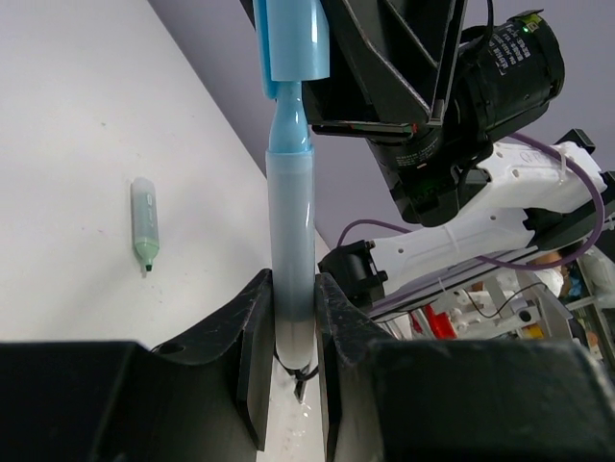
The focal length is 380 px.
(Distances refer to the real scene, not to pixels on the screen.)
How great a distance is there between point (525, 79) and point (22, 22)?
1.389 ft

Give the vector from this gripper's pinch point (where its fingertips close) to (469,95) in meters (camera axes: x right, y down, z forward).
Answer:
(0.102, -0.101, 0.076)

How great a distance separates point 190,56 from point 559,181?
2.070ft

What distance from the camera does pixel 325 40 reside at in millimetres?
102

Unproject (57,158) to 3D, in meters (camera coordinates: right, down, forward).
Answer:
(-0.211, -0.065, 0.310)

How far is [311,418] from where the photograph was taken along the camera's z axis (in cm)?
5.8

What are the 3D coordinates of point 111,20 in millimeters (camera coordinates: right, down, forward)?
(-253, -275, 475)

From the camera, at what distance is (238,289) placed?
466mm

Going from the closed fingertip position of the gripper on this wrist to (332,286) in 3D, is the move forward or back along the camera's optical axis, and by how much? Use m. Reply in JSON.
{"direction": "back", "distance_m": 0.030}

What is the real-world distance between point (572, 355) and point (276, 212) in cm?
9.0

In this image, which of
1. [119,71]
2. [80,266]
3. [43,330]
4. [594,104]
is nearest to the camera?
[43,330]

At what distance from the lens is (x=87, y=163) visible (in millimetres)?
337

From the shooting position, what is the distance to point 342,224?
2.643ft

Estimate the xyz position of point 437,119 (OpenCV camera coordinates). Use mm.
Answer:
(54, -49, 158)

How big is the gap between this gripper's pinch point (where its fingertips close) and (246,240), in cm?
39.8

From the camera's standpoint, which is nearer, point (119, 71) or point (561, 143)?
point (561, 143)

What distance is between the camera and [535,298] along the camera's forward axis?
0.831 meters

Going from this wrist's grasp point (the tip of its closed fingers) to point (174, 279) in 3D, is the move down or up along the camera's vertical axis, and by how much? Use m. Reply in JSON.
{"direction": "down", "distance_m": 0.026}

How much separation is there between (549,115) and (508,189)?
0.429 m

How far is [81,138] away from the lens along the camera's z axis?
0.343m

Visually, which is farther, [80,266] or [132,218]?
[132,218]

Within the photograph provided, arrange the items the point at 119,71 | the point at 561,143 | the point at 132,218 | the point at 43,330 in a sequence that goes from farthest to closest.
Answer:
the point at 119,71
the point at 561,143
the point at 132,218
the point at 43,330

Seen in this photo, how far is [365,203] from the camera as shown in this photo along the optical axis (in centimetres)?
78.0

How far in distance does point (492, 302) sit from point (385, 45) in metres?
0.937

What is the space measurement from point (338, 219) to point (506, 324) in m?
0.479

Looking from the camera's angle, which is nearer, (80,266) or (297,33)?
(297,33)

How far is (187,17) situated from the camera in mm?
661
